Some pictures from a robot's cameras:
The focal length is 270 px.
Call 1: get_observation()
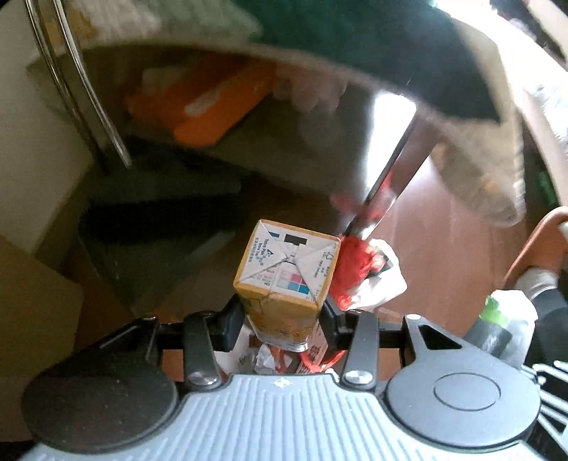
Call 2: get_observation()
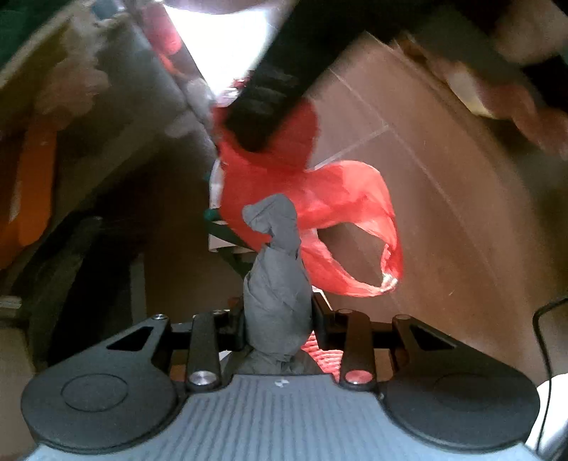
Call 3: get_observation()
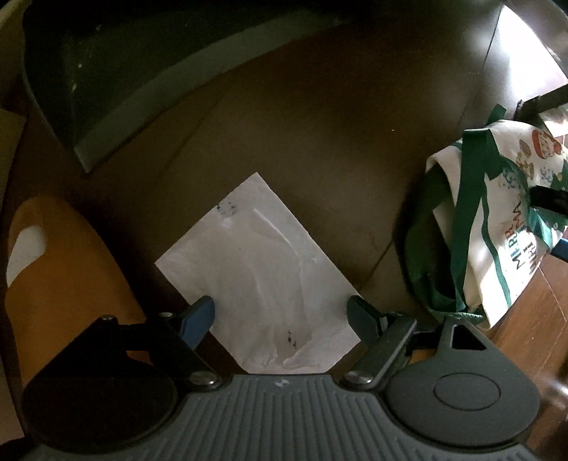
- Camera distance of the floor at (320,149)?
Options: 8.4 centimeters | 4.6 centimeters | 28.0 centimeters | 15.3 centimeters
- 15.3 centimeters
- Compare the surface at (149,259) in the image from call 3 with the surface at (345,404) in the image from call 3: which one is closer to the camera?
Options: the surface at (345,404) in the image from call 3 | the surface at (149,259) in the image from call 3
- the surface at (345,404) in the image from call 3
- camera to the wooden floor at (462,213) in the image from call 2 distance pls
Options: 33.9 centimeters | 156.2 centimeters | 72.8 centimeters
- 33.9 centimeters
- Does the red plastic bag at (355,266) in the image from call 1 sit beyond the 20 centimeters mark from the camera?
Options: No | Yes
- Yes
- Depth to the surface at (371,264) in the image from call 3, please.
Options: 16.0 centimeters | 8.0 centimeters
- 16.0 centimeters
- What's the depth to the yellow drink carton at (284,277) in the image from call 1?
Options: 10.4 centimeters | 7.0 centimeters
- 10.4 centimeters
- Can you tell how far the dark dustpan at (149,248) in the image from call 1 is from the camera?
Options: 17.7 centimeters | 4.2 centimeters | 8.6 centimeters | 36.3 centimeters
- 36.3 centimeters
